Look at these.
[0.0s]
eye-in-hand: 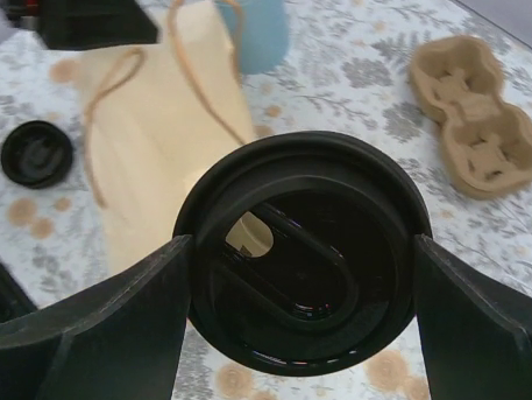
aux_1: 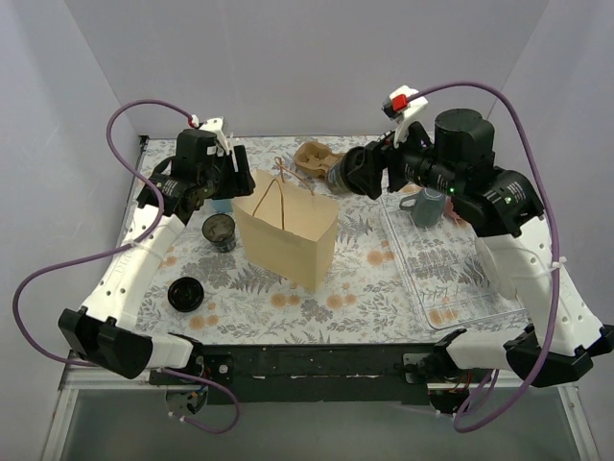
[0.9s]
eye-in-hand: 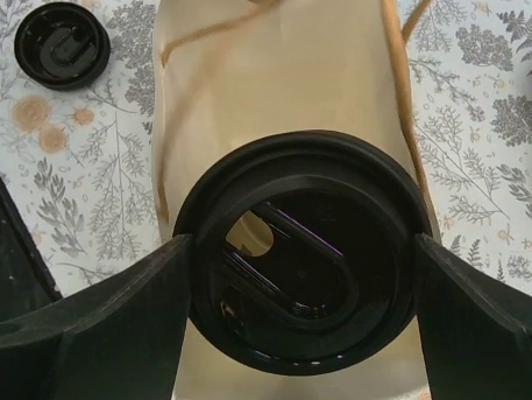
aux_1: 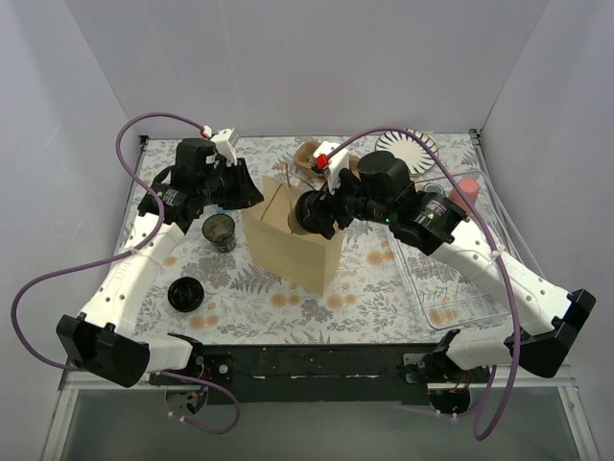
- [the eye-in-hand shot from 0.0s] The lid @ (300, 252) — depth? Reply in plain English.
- The lid @ (300, 252) has a depth from the camera of 14cm.
